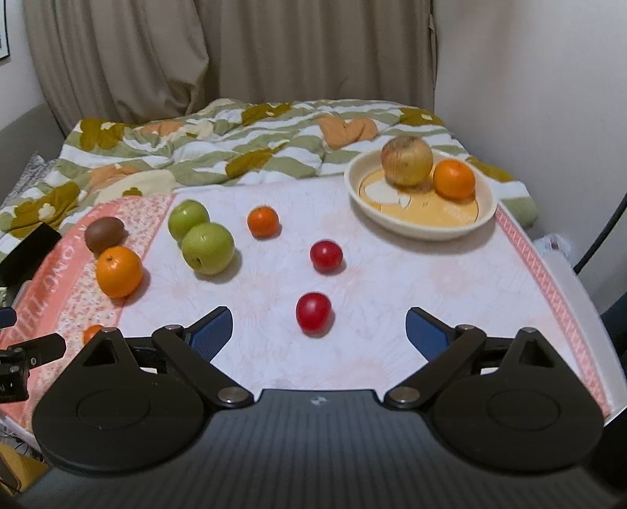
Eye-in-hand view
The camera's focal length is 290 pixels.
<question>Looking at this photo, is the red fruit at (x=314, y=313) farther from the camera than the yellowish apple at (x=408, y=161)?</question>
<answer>No</answer>
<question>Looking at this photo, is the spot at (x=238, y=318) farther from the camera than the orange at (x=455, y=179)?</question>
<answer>No</answer>
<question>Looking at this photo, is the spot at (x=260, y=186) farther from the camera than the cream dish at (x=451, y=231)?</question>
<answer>Yes</answer>
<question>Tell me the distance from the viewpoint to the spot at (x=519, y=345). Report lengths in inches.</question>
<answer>Its depth is about 2.7 inches.</answer>
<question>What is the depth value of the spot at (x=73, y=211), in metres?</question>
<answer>0.743 metres.</answer>
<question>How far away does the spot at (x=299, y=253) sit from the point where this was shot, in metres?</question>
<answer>It's about 0.310 metres away.</answer>
